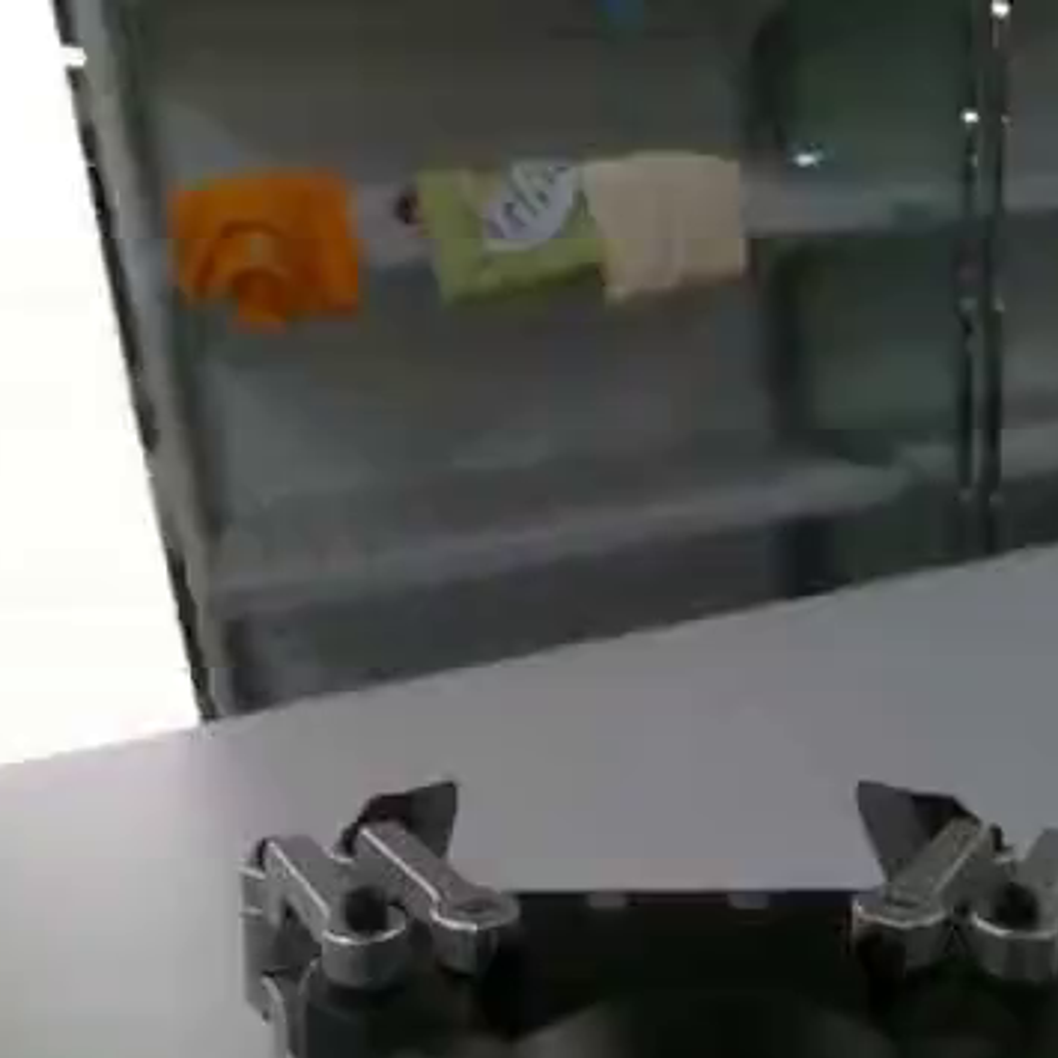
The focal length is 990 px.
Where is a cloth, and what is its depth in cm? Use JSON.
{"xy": [269, 257], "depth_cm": 101.3}
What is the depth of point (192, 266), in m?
1.009
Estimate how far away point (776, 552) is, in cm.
168.8
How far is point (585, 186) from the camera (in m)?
1.129
